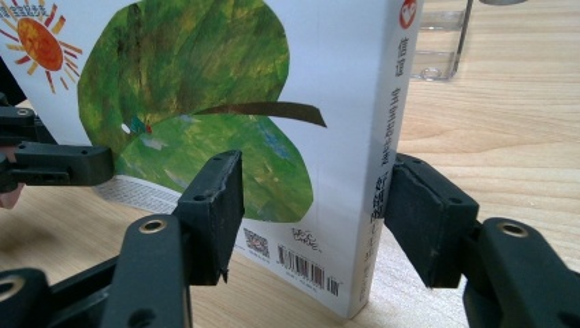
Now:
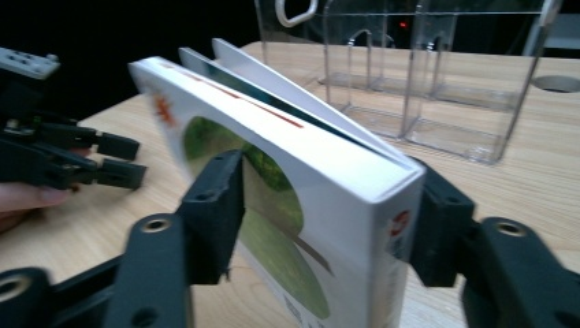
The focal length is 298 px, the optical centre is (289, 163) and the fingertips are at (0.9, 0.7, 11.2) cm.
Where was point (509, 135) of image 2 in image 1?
[460, 52]
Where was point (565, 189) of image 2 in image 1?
[516, 91]
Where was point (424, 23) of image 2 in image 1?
out of view
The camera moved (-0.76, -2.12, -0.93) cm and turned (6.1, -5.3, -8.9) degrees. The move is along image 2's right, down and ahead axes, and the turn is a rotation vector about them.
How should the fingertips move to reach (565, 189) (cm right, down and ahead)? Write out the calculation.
In image 1: (516, 91)
Lens distortion: small
Corrected for the turn = (516, 91) rotated by (-6.1, 5.3, 8.9) degrees = (566, 160)
Disparity in y = 160 - 189 = -29 px
Pixels from centre = 160 - 163 = -3 px
Depth = (focal length × move down - pixels from centre × move ahead) / disparity = (298 × (-2.12) - (-3) × (-0.93)) / (-29) = (-631.76 - 2.79) / (-29) = -634.55 / (-29) = 21.9 cm
Right of the camera ≈ 20.5 cm
Down from the camera ≈ 1.9 cm
From the fingertips = (right, down, depth) - fingertips = (20.5, 1.9, 21.9) - (0.9, 0.7, 11.2) = (19.6, 1.2, 10.7) cm
Between the fingers? no
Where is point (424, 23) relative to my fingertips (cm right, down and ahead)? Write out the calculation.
In image 1: out of view, so can't triangulate
Estimated depth ≈ 23.5 cm
Right of the camera ≈ 10.8 cm
Down from the camera ≈ -11.1 cm
From the fingertips = (right, down, depth) - fingertips = (10.8, -11.1, 23.5) - (0.9, 0.7, 11.2) = (9.9, -11.8, 12.3) cm
Between the fingers? no
